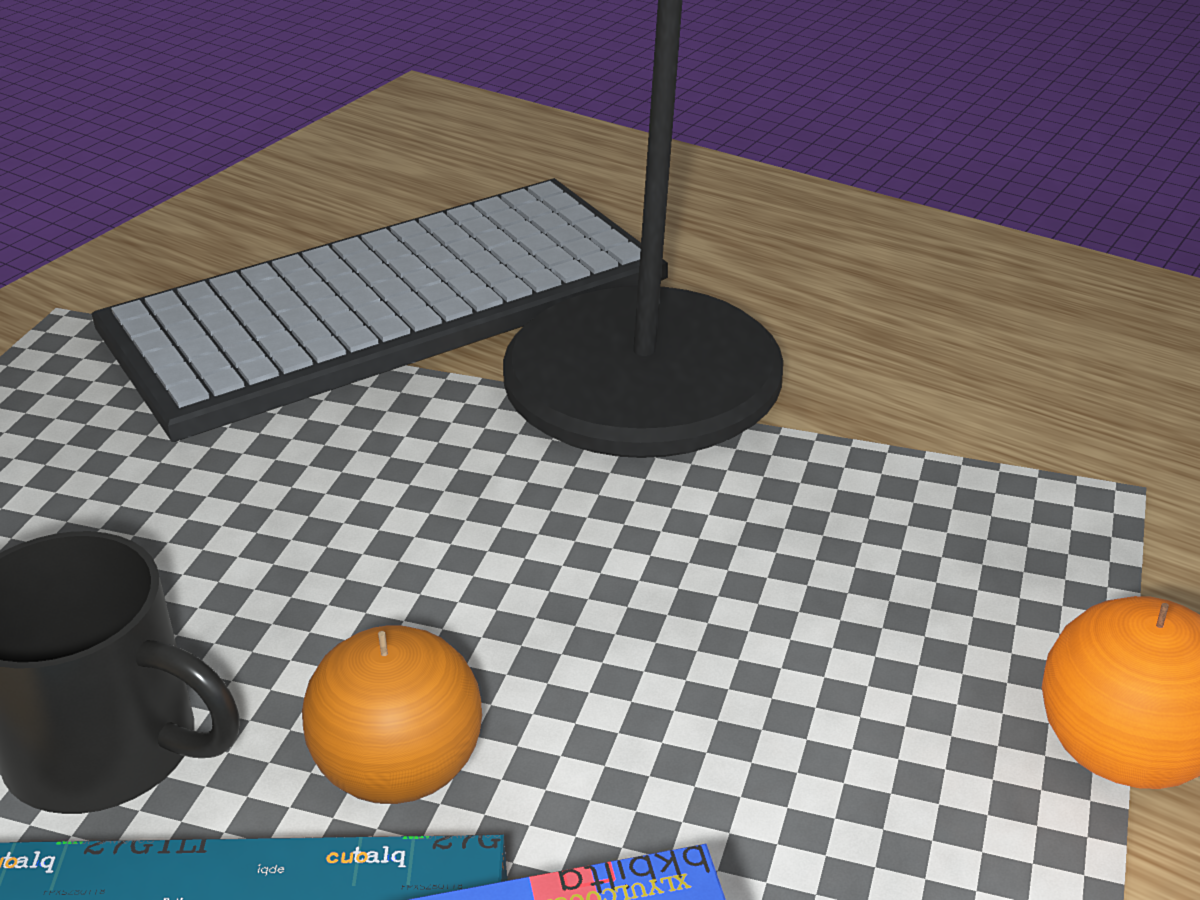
deeper of the keyboard at (362, 305) and the mug at (103, 693) - the keyboard
camera depth of the spot at pixel (510, 296) - 86 centimetres
depth of the spot at pixel (690, 494) - 74 centimetres
3D dist the mug at (103, 693) to the spot at pixel (510, 296) - 37 centimetres
the spot at pixel (974, 5) → the keyboard at (362, 305) length - 274 centimetres
the spot at pixel (449, 284) ↔ the spot at pixel (425, 138) distance - 24 centimetres
